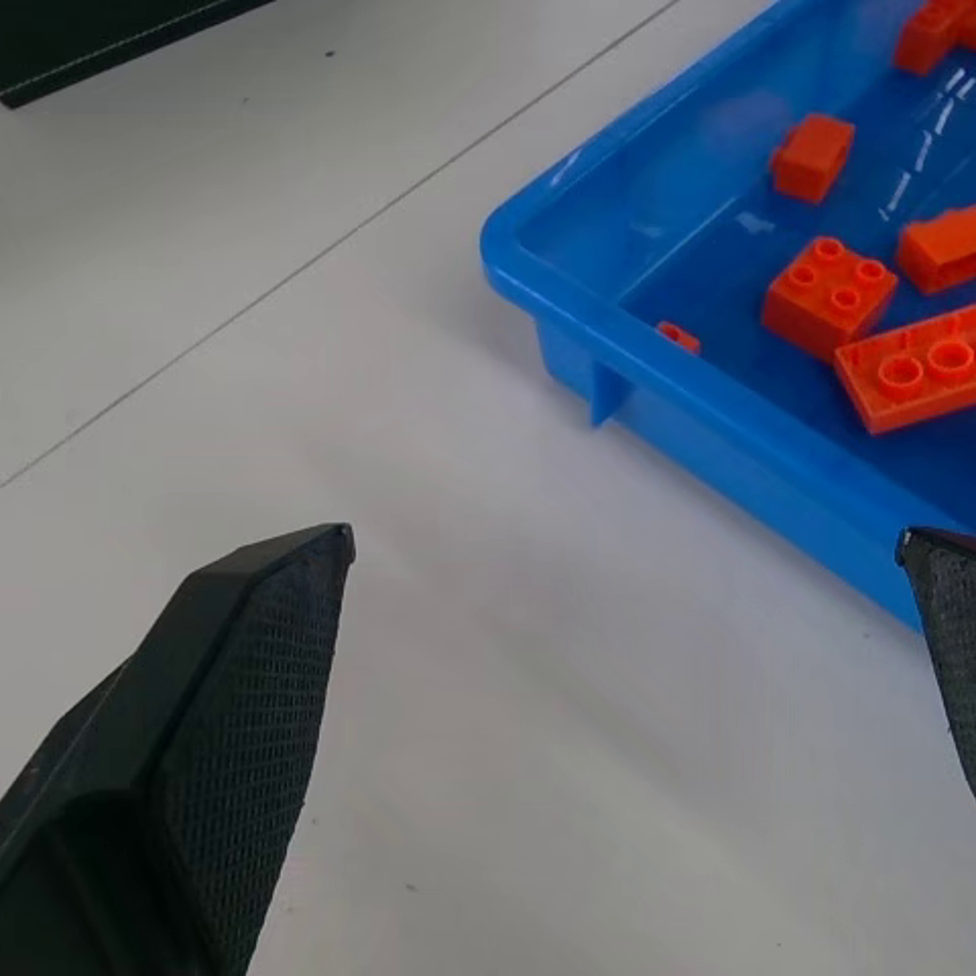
Width of the orange brick @ x=830, y=295 please. (in m) Answer: 0.032 m
